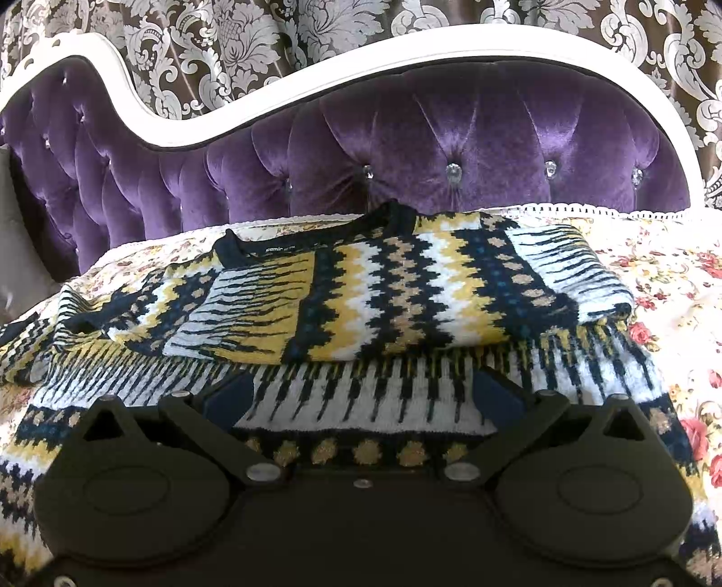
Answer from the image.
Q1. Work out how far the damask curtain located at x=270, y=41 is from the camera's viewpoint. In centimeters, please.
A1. 30.6 cm

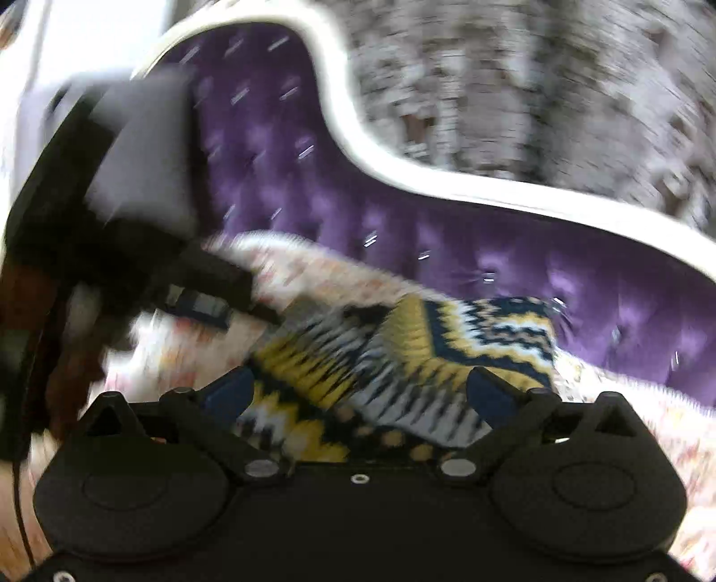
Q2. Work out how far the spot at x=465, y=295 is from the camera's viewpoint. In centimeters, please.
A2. 41.5 cm

